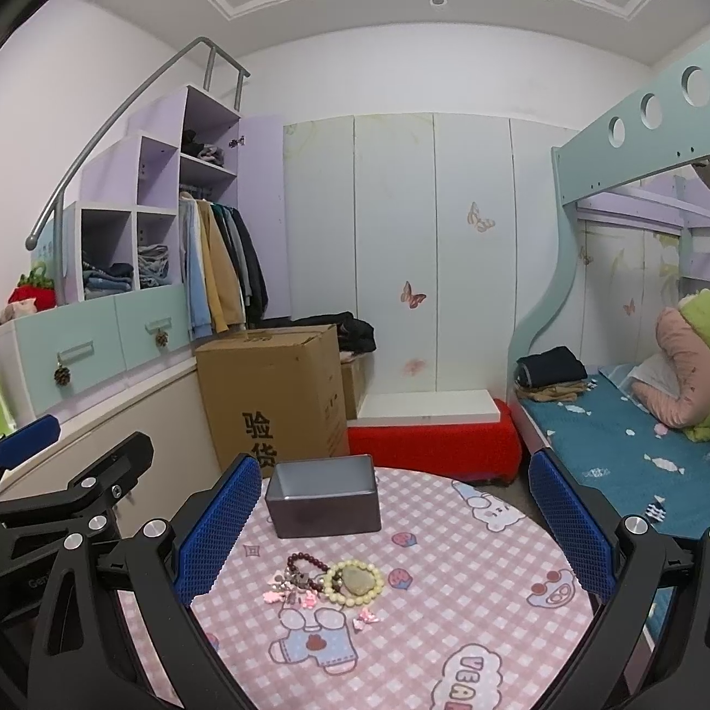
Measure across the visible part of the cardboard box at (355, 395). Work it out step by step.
Real size ≈ 28.6 cm
Edge pixels: (355, 355), (355, 418)
Apparent size = 418 − 355 = 63 px
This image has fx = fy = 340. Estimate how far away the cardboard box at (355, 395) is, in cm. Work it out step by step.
Depth = focal length × real size / apparent size = 340 × 28.6 / 63 = 154.3 cm
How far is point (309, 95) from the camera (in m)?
1.378
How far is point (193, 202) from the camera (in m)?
1.070
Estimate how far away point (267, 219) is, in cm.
150.8
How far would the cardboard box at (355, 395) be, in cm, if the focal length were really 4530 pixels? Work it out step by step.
Depth = focal length × real size / apparent size = 4530 × 28.6 / 63 = 2056.5 cm
